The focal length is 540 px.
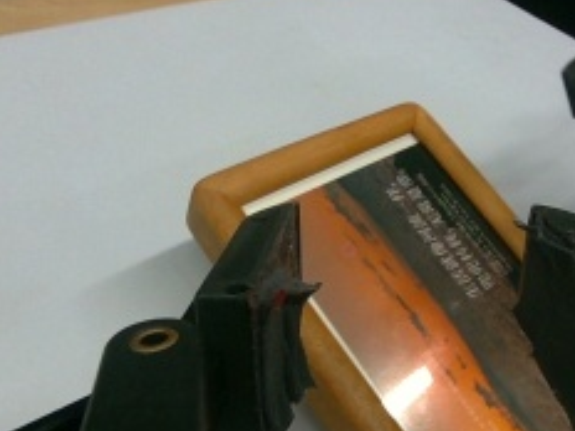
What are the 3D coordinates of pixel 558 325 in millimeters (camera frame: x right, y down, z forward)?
(45, 18, 83)

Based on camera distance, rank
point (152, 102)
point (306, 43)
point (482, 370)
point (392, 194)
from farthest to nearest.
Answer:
point (306, 43)
point (152, 102)
point (392, 194)
point (482, 370)

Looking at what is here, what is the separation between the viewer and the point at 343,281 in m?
0.188

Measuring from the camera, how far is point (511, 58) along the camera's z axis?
43.1cm

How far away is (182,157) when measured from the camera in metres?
0.295

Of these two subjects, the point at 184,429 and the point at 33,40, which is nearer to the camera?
the point at 184,429

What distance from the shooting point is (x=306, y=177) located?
0.208 metres

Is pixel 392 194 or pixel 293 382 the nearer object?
pixel 293 382

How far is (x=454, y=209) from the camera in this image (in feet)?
0.726

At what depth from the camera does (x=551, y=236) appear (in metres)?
0.088

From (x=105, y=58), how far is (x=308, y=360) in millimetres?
260

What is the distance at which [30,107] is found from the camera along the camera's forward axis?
1.012 feet

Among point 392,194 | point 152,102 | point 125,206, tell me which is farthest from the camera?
point 152,102

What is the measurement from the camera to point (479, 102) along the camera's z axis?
14.75 inches

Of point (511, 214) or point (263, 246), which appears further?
point (511, 214)

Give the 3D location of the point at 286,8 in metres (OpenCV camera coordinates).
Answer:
(0.000, -0.164, 0.436)

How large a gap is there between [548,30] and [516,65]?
0.102 metres

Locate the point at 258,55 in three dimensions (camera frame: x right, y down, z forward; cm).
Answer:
(-1.8, -10.9, 37.8)

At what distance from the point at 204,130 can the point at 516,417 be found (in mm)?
219

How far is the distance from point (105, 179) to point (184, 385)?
229 millimetres

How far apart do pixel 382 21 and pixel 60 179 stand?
291 mm

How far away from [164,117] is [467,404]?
22.6 centimetres

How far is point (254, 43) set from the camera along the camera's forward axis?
38.9 cm
